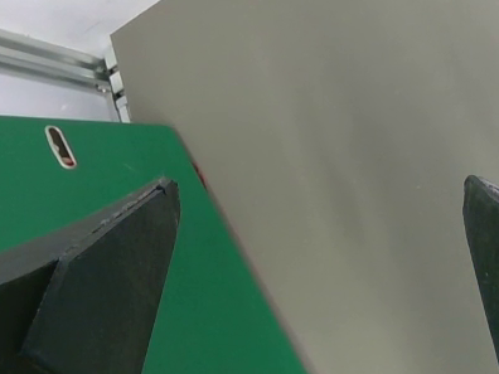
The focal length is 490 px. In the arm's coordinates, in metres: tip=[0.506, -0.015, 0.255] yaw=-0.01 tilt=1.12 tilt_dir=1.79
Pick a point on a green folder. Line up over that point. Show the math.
Green folder: at (223, 365)
Where the gripper would land: (457, 211)
Error right in the picture ≈ -0.142 m
Error up in the picture ≈ -0.101 m
Picture right, in the arm's axes = (cos(yaw), sin(yaw)) = (cos(-0.01), sin(-0.01)) = (1.000, -0.010)
Picture up, in the arm's axes = (-sin(yaw), cos(yaw)) = (0.010, 1.000)
Move = error right * picture right + error up * picture up = -0.142 * (1.000, -0.010) + (-0.101) * (0.010, 1.000) = (-0.143, -0.100) m
New position = tip + move = (0.506, -0.015) + (-0.143, -0.100) = (0.363, -0.115) m
Length of the move = sqrt((-0.143)^2 + (-0.100)^2) = 0.174 m
Lined up to begin with (within 0.02 m)? 0.174 >= 0.02, so no
